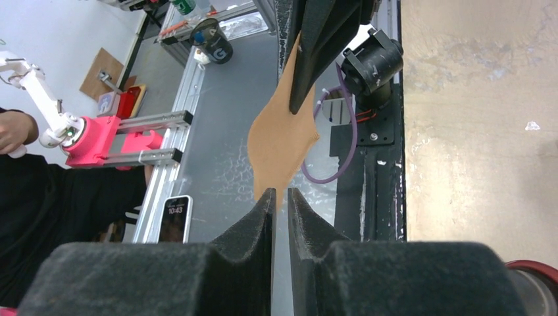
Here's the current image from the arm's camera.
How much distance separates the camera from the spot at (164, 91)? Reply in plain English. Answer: Along the camera's viewing axis, the spot at (164, 91) is 229.9 cm out.
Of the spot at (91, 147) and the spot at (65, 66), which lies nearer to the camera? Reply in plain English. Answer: Of the spot at (91, 147) and the spot at (65, 66), the one in front from the camera's view is the spot at (91, 147).
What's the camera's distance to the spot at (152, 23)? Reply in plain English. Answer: The distance between the lens and the spot at (152, 23) is 288.8 cm.
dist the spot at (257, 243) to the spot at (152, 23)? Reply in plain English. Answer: The straight-line distance between the spot at (257, 243) and the spot at (152, 23) is 343.0 cm.
